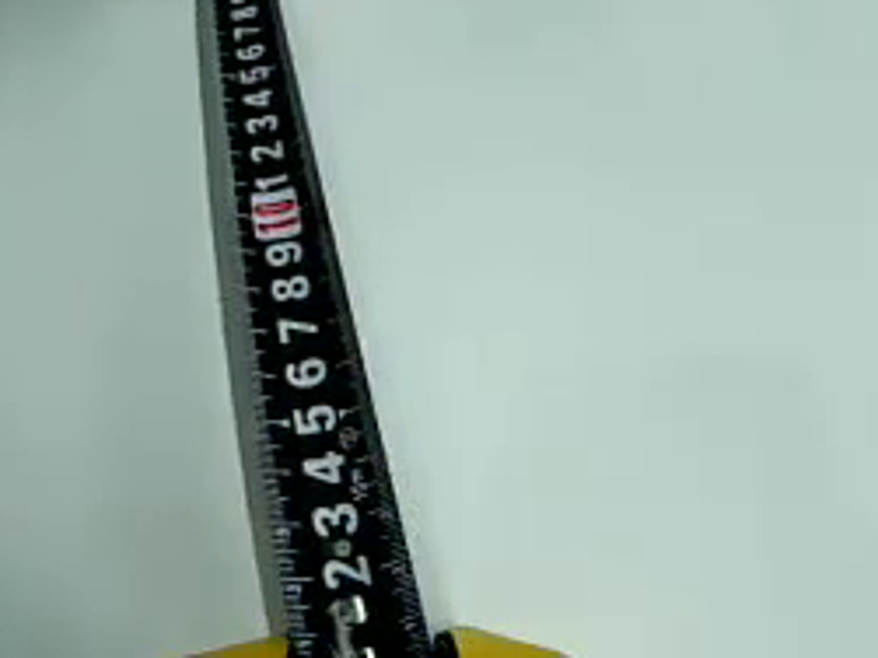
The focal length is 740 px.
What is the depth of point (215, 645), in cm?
13.0
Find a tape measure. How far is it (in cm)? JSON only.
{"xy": [320, 488], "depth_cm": 13.5}
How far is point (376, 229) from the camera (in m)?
0.180
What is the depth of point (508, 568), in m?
0.138
